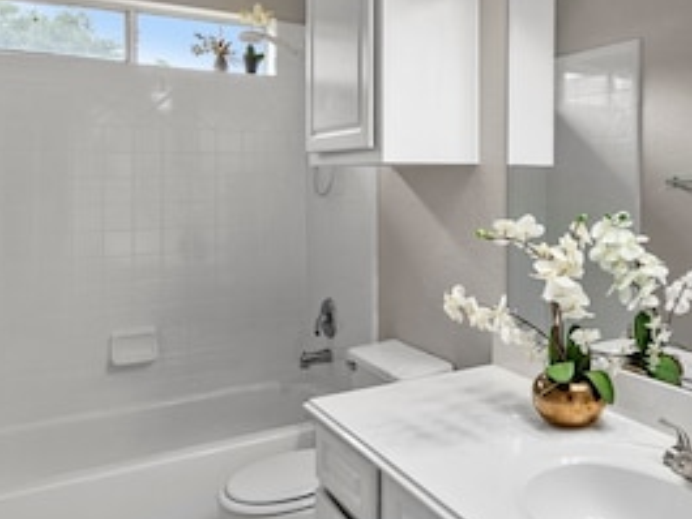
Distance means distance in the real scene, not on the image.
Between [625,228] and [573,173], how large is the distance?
11.7 inches

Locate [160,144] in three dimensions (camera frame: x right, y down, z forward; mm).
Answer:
(-800, -562, 3449)

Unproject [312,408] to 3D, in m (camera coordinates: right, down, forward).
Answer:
(-0.05, 0.34, 1.70)

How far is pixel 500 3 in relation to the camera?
71.0 inches

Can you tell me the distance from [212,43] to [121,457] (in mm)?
1935

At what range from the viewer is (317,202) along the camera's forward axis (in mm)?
3509

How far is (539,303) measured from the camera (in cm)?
180

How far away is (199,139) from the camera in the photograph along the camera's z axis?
3.50 meters

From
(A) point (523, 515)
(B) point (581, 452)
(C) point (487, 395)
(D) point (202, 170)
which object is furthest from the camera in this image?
(D) point (202, 170)

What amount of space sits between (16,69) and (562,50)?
2.51 metres

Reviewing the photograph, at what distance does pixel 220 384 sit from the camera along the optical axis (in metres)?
3.66

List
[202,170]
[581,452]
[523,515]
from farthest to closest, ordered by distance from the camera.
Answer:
[202,170] → [581,452] → [523,515]

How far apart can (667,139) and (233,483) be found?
174cm

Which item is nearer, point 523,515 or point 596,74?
point 523,515

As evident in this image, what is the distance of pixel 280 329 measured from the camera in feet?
12.3

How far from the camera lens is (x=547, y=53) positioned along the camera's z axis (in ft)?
5.33

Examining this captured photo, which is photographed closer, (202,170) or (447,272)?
(447,272)

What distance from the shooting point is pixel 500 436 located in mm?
1400

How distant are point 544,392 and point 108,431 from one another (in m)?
2.51

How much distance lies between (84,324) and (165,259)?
42 cm

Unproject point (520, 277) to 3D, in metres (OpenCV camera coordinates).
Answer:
(0.49, 0.05, 1.81)

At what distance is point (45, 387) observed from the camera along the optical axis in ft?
11.1
